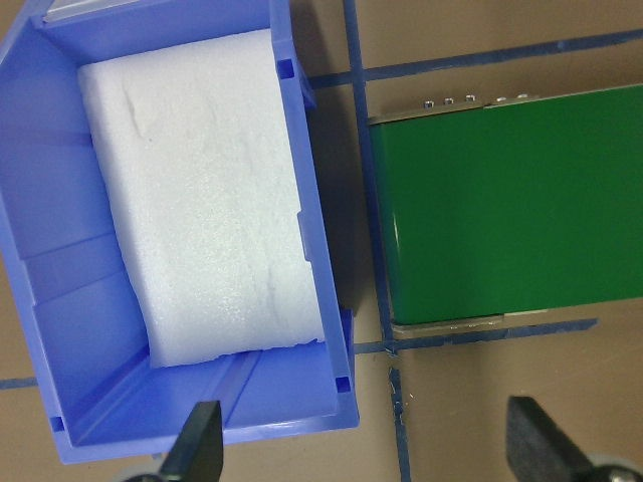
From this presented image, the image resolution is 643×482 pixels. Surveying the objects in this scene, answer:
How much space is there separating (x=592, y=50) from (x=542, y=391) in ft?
0.97

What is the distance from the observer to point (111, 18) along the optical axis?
1.091ft

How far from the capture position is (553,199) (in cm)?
32.7

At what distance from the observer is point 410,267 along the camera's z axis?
33.9cm

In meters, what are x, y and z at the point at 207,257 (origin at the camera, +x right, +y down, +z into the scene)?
(-0.097, 0.012, 0.388)

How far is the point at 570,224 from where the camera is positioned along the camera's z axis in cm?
32.9

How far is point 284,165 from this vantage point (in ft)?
1.23

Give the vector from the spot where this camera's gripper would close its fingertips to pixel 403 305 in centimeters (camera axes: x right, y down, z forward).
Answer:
(4.6, -1.1, 18.6)

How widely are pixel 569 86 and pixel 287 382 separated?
1.073 ft

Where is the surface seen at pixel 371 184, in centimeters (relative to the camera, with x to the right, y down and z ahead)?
(4.1, -5.1, 40.3)

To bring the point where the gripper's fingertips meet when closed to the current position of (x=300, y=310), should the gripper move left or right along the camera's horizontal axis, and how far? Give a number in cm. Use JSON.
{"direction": "left", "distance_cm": 3.2}

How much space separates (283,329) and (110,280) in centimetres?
14.6

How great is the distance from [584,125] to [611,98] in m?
0.02

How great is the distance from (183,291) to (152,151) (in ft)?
0.39

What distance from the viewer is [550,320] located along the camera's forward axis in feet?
1.36

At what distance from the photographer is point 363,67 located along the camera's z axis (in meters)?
0.39

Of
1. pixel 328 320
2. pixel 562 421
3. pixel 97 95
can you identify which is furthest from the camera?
pixel 562 421

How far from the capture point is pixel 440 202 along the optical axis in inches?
13.03

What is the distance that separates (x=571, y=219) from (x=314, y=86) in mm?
225

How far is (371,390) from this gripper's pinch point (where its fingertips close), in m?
0.29

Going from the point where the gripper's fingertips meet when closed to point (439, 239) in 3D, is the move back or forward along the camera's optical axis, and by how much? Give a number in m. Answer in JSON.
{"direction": "forward", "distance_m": 0.175}

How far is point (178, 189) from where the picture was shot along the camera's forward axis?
382 mm

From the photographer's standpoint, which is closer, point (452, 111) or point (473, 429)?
point (452, 111)

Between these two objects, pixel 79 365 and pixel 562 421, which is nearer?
pixel 79 365

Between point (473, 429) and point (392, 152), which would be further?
point (473, 429)

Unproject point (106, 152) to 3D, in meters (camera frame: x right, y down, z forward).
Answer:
(-0.177, -0.074, 0.380)

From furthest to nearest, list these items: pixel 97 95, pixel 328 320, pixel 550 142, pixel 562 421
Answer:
1. pixel 562 421
2. pixel 97 95
3. pixel 550 142
4. pixel 328 320
